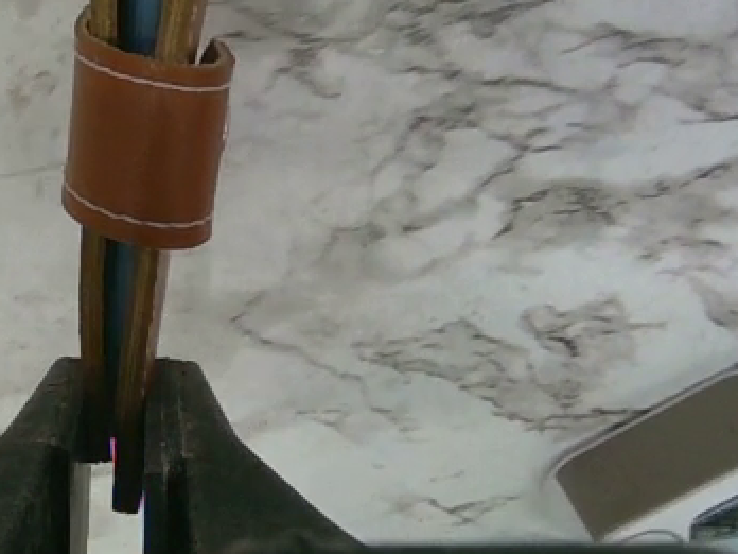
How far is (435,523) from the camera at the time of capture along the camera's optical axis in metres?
0.272

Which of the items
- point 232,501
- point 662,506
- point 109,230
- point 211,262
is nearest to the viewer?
point 232,501

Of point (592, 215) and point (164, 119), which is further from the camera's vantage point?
point (592, 215)

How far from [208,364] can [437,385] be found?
59 millimetres

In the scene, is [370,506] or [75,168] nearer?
[75,168]

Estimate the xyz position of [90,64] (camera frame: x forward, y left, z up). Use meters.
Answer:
(0.100, 0.031, 0.024)

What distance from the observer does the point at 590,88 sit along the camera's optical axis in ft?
0.680

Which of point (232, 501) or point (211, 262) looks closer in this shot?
point (232, 501)

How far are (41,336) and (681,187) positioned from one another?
15.2 cm

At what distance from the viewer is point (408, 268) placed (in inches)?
8.75

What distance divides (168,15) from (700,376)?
201mm

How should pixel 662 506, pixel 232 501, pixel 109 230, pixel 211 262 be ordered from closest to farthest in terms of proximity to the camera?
1. pixel 232 501
2. pixel 109 230
3. pixel 211 262
4. pixel 662 506

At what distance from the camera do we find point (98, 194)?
10.5cm

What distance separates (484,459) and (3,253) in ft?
0.461

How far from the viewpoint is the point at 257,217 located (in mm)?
206

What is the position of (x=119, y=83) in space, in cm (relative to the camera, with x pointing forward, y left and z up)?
(9.9, 2.8, 2.2)

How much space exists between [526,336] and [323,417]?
0.055 m

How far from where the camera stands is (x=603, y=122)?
0.698 ft

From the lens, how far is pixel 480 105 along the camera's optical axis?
0.203 m

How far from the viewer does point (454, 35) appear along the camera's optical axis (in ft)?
0.636

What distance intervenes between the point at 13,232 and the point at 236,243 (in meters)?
0.050

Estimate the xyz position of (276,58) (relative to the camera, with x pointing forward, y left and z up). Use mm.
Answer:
(187, 19, 45)

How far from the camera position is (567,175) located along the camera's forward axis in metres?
0.218
